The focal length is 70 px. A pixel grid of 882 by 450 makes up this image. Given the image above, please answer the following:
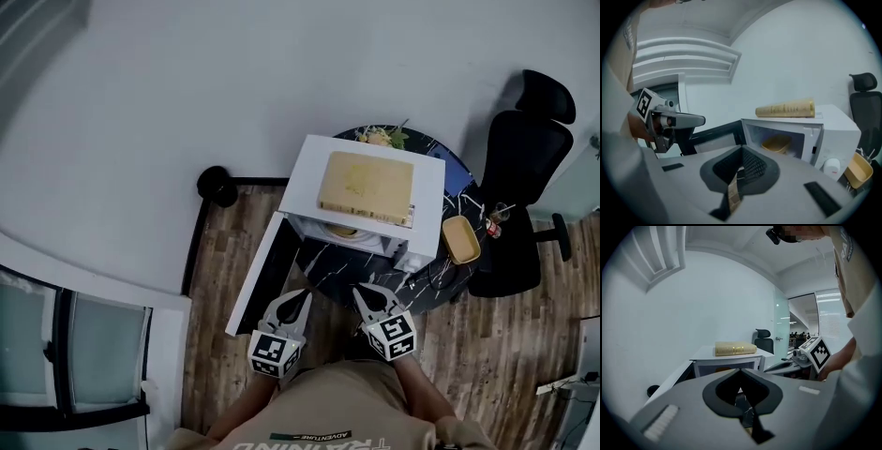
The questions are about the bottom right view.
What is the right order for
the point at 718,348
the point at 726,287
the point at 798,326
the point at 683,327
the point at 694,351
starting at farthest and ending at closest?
the point at 798,326, the point at 726,287, the point at 694,351, the point at 683,327, the point at 718,348

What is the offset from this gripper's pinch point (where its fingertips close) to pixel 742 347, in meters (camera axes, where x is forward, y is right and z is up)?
(0.223, -0.004, 0.000)

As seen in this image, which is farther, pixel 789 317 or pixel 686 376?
pixel 789 317

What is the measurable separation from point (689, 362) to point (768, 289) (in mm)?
1922

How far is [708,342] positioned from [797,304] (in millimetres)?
4158

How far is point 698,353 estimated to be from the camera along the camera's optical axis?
30.0cm

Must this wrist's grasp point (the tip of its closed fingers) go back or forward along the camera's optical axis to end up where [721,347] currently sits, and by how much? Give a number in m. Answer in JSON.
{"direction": "forward", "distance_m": 0.186}

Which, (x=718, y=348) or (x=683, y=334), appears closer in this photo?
(x=718, y=348)

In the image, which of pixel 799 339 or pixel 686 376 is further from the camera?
pixel 799 339

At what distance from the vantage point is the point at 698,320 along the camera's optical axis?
703 mm

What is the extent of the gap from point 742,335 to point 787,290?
7.838 ft

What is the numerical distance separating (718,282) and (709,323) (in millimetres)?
627

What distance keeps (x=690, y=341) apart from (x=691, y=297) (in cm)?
54.7

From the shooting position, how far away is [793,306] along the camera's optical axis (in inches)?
104.23

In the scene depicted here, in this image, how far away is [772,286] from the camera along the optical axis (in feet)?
4.73

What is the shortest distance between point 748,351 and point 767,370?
0.555 ft

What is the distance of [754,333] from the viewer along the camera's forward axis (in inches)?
46.14

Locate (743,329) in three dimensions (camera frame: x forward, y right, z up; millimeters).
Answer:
(1047, 25, 114)

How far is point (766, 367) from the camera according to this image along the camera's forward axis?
0.33 m

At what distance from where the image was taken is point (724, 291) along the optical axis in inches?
33.09

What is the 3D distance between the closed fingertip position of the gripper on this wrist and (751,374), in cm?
2.6

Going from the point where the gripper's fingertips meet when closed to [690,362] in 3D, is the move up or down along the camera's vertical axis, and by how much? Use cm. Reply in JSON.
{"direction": "down", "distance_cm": 4.5}

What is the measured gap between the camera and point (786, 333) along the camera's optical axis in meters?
1.75

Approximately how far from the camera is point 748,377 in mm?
85

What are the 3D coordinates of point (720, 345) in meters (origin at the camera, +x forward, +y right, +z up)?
(0.340, -0.110, -0.044)

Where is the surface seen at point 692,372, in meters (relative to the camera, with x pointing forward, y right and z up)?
(0.207, -0.192, -0.142)

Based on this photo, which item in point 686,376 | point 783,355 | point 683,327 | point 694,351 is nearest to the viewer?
point 686,376
